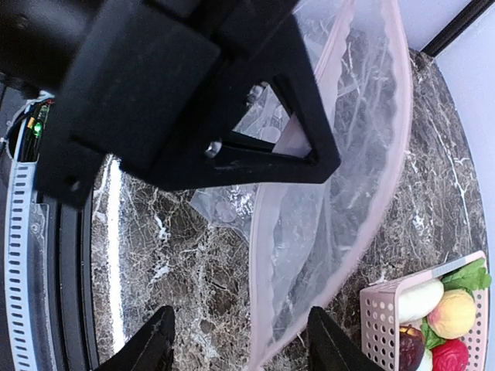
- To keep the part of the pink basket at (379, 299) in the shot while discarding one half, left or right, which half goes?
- Left
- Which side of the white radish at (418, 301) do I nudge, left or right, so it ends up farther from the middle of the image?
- Left
